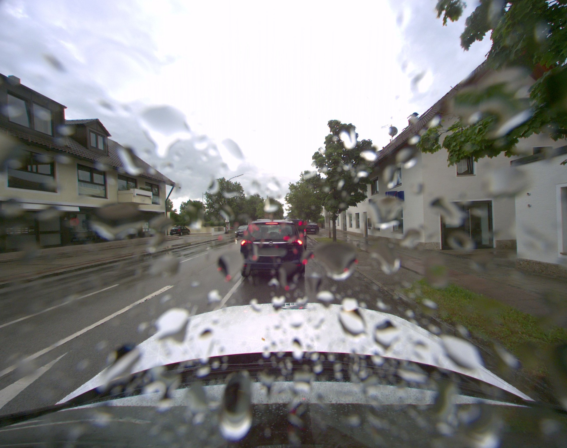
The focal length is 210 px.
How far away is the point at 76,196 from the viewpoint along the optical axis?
14.4 metres

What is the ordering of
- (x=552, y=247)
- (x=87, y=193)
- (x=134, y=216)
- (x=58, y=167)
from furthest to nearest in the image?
(x=134, y=216) → (x=87, y=193) → (x=58, y=167) → (x=552, y=247)

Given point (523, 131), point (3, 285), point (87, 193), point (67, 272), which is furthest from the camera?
point (87, 193)

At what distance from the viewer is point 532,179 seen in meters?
5.59

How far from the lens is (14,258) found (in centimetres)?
1015

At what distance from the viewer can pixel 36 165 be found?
44.4ft

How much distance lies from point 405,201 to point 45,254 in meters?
19.8

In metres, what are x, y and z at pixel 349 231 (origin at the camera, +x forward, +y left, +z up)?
(25.52, -7.45, -1.06)

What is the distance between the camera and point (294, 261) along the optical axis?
212 inches

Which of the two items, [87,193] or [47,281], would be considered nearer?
[47,281]

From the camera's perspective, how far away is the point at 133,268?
7894 mm

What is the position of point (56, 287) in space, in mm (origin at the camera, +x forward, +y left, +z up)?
(5720, 6213, -1726)

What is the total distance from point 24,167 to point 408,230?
24125mm

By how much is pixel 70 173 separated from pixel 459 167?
76.5 feet

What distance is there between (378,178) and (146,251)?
16952 mm

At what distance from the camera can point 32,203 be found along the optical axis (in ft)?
39.3

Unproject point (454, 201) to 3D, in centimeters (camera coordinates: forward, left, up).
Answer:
(1038, -815, 102)

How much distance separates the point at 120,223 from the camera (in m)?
18.1

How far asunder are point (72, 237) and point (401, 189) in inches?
833

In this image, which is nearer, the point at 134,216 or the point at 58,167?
the point at 58,167

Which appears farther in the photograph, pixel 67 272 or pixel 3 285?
pixel 67 272

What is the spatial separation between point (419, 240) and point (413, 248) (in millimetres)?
719

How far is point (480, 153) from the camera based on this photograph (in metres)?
3.09
